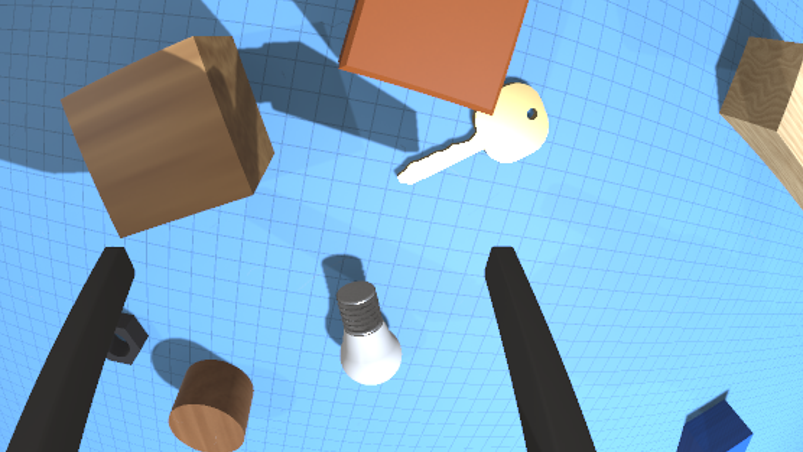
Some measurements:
To be in line with the block near (797, 127), the fingertips should slide 18.3 centimetres right.
Measured from the fingertips, the block near (171, 135) is 4.4 centimetres away.
The gap between the jaw tips and the key is about 7.5 centimetres.
For the fingertips to be even with the block near (797, 127), the arm must advance 2.4 centimetres.
